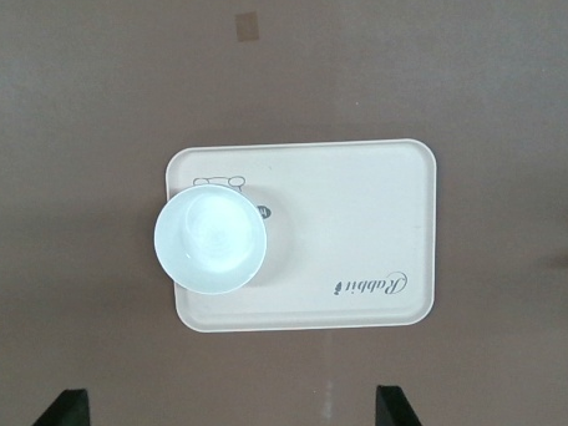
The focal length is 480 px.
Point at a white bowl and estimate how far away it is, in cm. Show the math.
Position in the image: (209, 236)
Edge pixels: (155, 239), (265, 239)
Span in the image = 265 - 155 = 110 px
Real span ≈ 11.8 cm
Depth = focal length * real span / span in the image = 480 * 11.8 / 110 = 51.5 cm
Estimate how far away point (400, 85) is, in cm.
53.6
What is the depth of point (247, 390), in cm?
60.2
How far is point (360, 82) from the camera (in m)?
0.54
